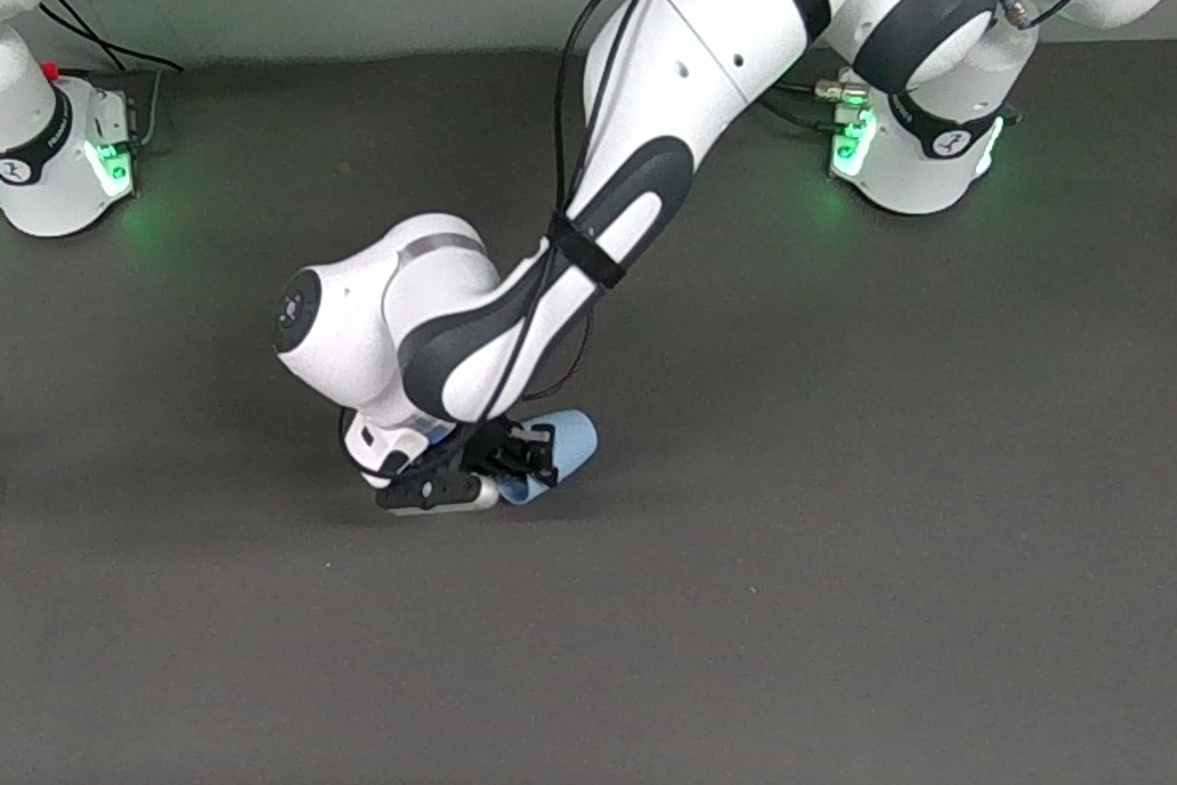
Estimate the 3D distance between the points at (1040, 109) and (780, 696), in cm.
81.8
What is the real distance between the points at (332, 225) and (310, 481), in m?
0.329
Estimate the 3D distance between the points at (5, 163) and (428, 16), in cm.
53.6
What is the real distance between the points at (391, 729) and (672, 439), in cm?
43.5
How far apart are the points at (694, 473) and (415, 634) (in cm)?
34.8
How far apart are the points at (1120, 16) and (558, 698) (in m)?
0.786
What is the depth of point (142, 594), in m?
1.104
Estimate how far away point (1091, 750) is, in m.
1.003
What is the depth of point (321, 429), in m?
1.161
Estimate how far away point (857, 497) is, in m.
1.109
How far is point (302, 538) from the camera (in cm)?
111.8
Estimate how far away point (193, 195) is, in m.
1.279
